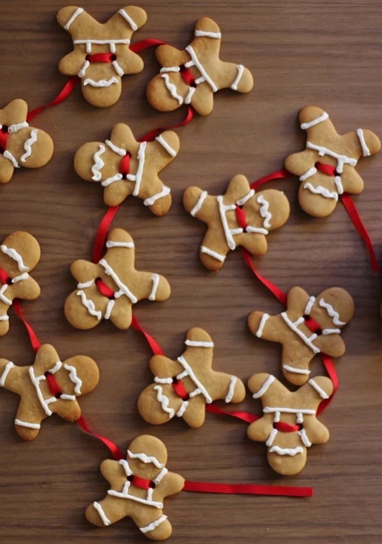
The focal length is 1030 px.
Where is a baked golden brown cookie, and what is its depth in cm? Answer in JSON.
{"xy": [187, 384], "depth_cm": 81.8}
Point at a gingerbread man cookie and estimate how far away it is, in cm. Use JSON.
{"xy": [306, 328], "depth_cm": 81.9}
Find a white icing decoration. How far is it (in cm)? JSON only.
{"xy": [334, 155], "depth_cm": 82.8}
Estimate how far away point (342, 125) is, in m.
0.837
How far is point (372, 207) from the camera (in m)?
0.831
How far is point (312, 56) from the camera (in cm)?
84.0
